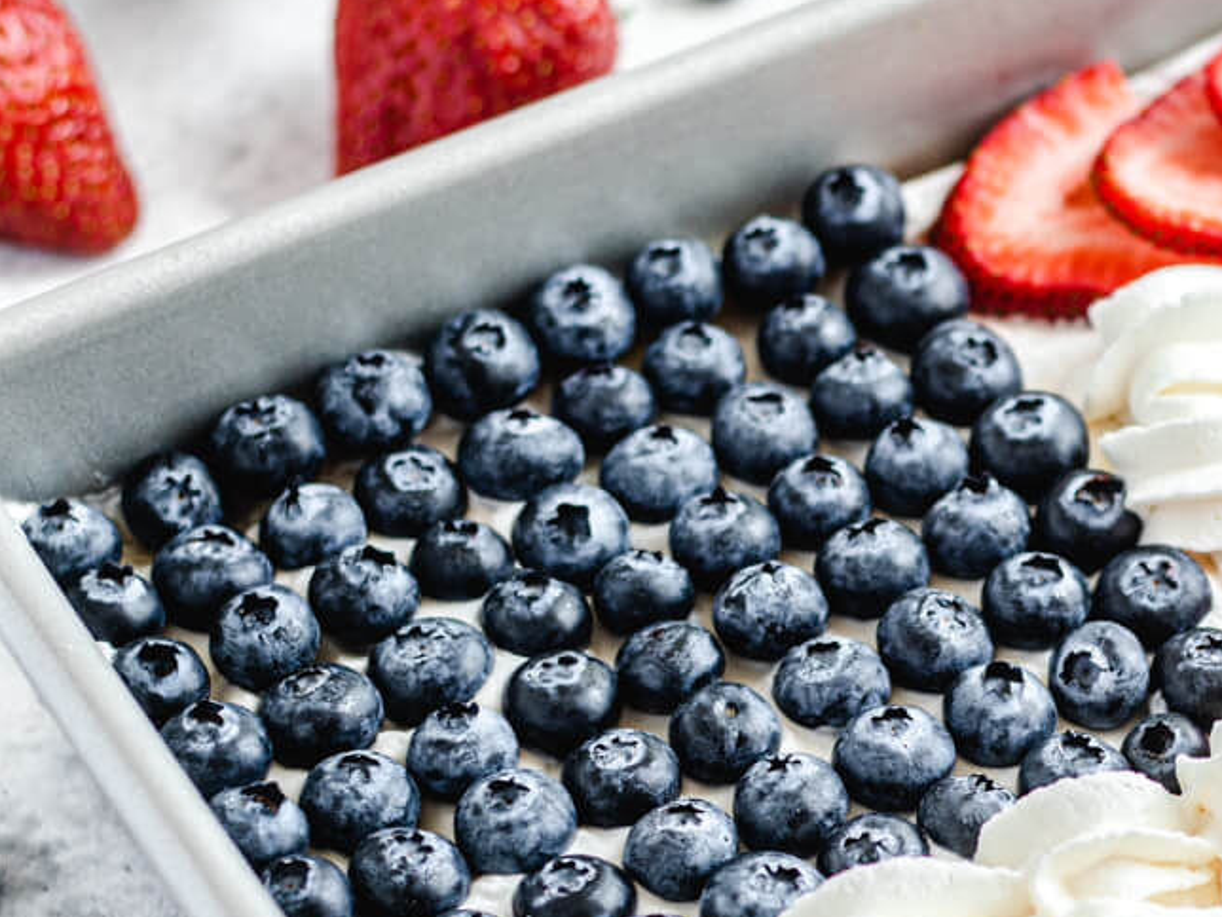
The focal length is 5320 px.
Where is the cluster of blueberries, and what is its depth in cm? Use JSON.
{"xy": [674, 606], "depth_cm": 61.6}
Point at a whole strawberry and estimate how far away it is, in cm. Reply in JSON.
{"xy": [469, 21], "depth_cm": 66.0}
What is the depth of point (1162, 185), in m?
0.662
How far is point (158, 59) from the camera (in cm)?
71.2
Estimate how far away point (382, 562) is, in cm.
61.4
